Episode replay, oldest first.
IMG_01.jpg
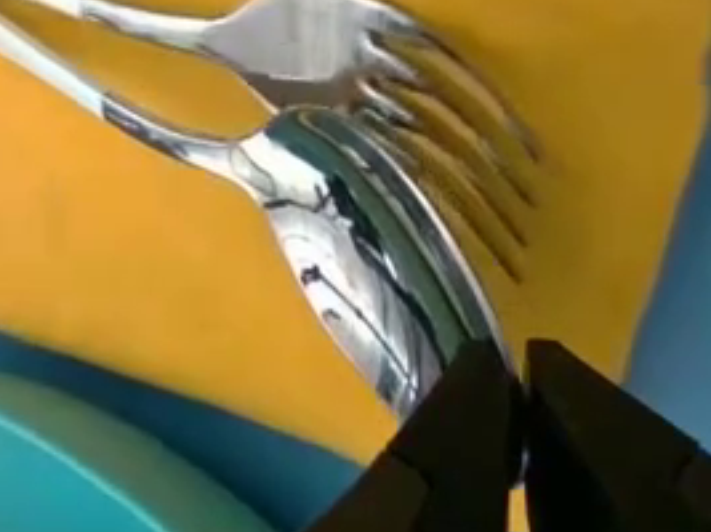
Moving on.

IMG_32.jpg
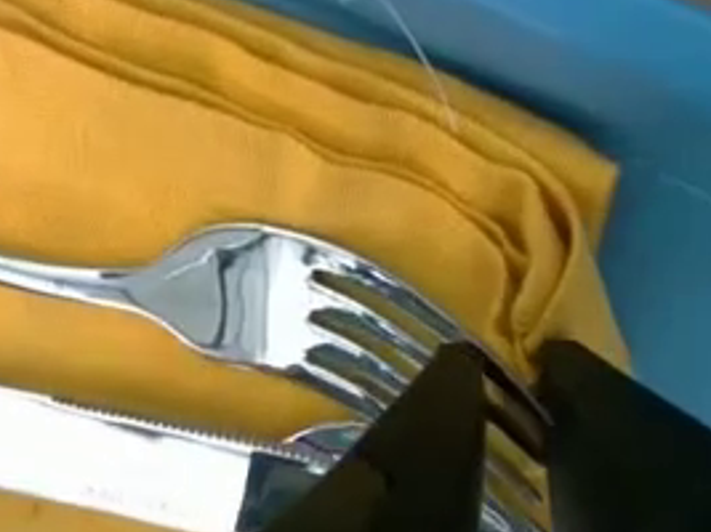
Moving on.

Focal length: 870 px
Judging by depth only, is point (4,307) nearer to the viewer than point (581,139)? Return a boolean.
False
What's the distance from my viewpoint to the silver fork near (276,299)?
5 inches.
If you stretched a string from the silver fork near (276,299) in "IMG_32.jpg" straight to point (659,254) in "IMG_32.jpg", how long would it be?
2 inches.
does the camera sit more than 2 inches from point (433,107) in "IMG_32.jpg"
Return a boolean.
True
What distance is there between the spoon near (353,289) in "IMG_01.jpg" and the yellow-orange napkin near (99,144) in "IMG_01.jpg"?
3 inches.
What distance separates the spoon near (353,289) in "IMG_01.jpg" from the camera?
5 inches.
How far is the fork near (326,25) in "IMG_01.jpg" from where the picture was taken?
5 inches.
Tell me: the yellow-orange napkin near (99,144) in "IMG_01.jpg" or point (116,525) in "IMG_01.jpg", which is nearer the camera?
The yellow-orange napkin near (99,144) in "IMG_01.jpg".
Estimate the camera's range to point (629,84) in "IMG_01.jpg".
4 inches.
